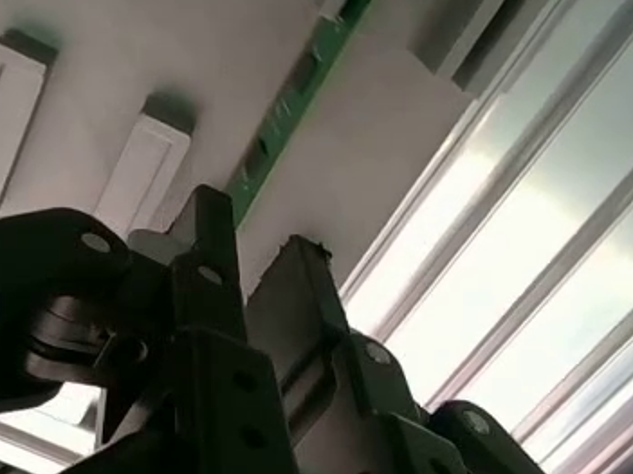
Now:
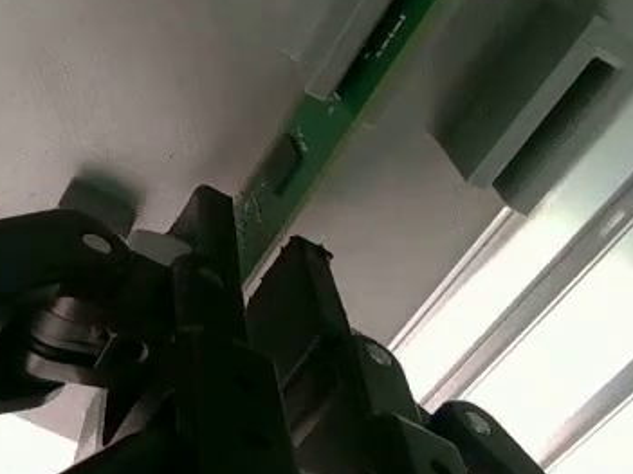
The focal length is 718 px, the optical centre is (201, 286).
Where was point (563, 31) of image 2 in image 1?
out of view
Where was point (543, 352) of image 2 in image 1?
[509, 228]
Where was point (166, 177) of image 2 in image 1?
[218, 92]
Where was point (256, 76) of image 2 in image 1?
[283, 12]
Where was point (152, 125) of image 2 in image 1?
[207, 52]
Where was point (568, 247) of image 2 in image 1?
[522, 140]
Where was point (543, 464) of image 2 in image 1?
[516, 326]
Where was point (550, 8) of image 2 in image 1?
out of view
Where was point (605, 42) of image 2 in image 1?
out of view
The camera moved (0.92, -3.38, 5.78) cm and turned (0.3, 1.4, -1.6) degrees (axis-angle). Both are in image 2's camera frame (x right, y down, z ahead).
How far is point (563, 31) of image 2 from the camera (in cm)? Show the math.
In image 1: out of view, so can't triangulate
Depth: about 12.6 cm
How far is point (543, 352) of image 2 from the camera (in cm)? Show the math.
In image 1: (509, 228)
Lens distortion: small
Corrected for the turn = (509, 228) rotated by (-0.3, -1.4, 1.6) degrees = (490, 241)
Shift in y = 241 - 352 = -111 px
Pixels from centre = 241 - 286 = -45 px
Depth = (focal length * move down - pixels from centre * move ahead) / shift = (718 * (-3.38) - (-45) * 5.78) / (-111) = (-2426.84 - (-260.1)) / (-111) = -2166.74 / (-111) = 19.5 cm
